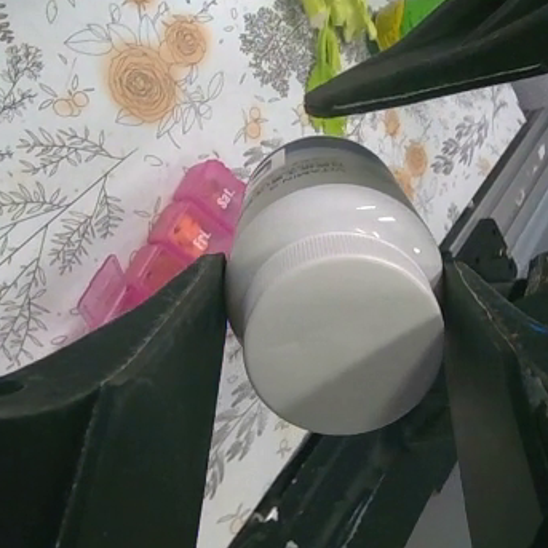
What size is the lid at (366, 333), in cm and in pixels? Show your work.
Real span ≈ 3.8 cm
Endpoints: (243, 333), (441, 333)
Apparent span = 441 − 243 = 198 px
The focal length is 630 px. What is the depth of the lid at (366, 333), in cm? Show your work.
Distance = focal length × real span / apparent span = 630 × 3.8 / 198 = 12.1 cm
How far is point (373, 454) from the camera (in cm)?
44.1
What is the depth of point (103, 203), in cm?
32.1
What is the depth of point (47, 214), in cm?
30.1
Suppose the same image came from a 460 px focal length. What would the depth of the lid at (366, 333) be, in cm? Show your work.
Distance = focal length × real span / apparent span = 460 × 3.8 / 198 = 8.8 cm
